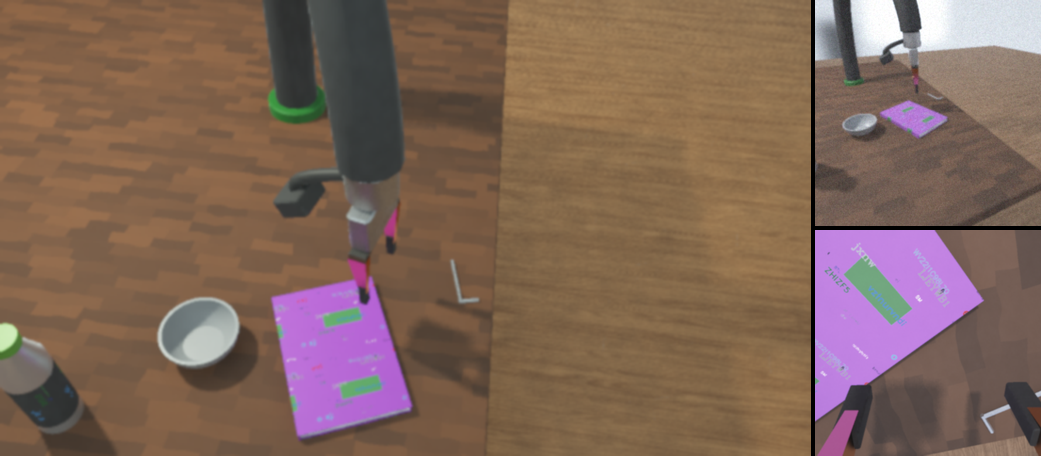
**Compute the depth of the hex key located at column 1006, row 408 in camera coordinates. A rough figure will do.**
The distance from the camera to the hex key located at column 1006, row 408 is 22 cm.

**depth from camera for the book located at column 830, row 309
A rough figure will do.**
Looking through the camera, the book located at column 830, row 309 is about 16 cm away.

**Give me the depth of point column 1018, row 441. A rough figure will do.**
Along the camera's viewing axis, point column 1018, row 441 is 118 cm out.

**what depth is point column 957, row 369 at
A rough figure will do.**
In this image, the depth of point column 957, row 369 is roughly 20 cm.

